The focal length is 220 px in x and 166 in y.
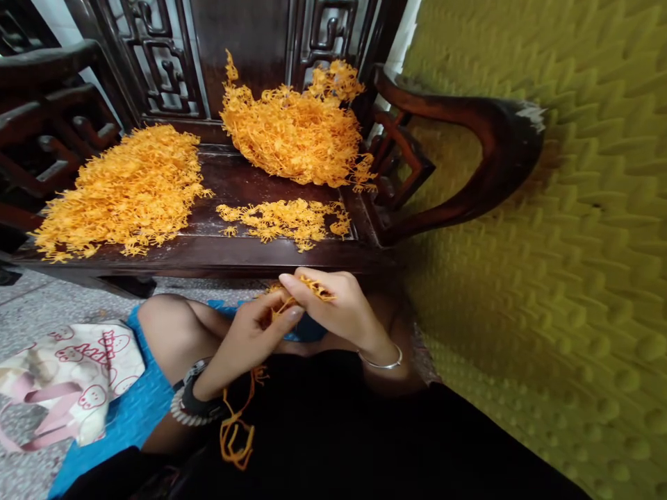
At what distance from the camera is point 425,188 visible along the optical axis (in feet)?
1.569

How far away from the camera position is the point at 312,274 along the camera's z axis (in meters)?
0.209

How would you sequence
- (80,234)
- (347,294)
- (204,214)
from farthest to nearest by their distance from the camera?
(204,214) → (80,234) → (347,294)

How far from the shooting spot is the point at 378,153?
17.58 inches

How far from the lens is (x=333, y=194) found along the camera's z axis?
1.654 ft

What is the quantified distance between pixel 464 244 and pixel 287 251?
278 mm

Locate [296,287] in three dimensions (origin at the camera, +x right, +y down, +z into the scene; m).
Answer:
(-0.034, 0.044, 0.194)

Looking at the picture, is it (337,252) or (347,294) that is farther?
(337,252)

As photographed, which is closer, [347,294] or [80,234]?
[347,294]

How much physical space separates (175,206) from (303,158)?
0.271m

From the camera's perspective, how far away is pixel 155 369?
0.439 metres

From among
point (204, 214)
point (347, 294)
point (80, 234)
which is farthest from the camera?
point (204, 214)

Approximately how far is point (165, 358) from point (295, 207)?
0.472 metres

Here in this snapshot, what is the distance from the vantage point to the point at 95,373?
0.343m

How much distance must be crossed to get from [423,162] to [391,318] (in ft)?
1.549

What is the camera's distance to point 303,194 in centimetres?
48.5

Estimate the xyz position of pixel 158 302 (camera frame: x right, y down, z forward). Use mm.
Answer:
(-410, 167, 447)

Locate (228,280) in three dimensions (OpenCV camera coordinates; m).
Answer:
(-0.323, 0.125, 0.632)

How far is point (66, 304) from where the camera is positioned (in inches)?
18.49

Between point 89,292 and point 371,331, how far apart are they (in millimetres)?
787

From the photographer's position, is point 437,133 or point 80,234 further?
point 437,133

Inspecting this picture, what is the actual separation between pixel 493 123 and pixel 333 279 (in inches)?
9.43

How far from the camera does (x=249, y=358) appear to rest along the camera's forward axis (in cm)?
18.9
